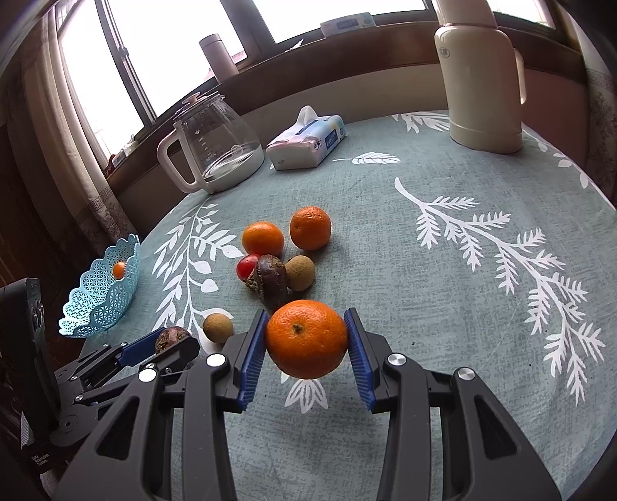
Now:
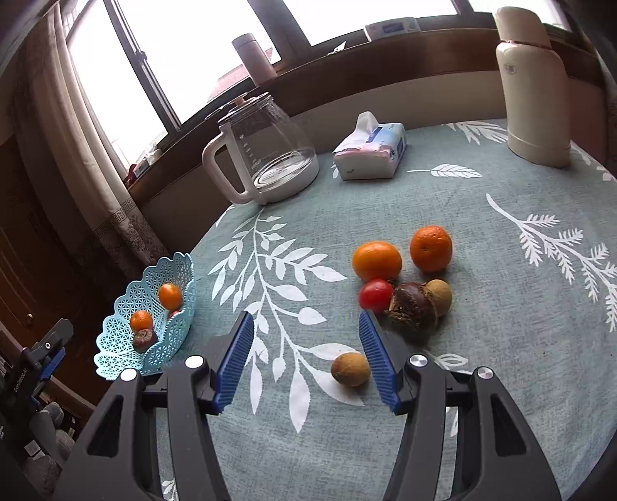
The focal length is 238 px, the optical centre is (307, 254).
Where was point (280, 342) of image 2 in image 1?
[185, 306]
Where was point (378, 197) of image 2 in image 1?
[294, 184]
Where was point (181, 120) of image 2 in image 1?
[157, 114]
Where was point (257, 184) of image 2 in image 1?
[206, 175]
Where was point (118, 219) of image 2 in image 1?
[97, 207]
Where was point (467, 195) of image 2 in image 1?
[375, 180]
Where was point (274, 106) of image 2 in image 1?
[222, 104]
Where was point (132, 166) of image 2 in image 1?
[111, 156]
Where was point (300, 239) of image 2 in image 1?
[222, 222]
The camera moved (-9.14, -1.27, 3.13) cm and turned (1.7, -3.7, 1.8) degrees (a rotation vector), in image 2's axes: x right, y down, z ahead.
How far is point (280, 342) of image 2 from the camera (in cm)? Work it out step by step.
Same point in image 1: (185, 306)
Lens distortion: too large to triangulate
Depth ≈ 20.4 cm
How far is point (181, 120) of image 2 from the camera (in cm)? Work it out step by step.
Same point in image 1: (157, 114)
Lens distortion: too large to triangulate
Depth ≈ 72.5 cm
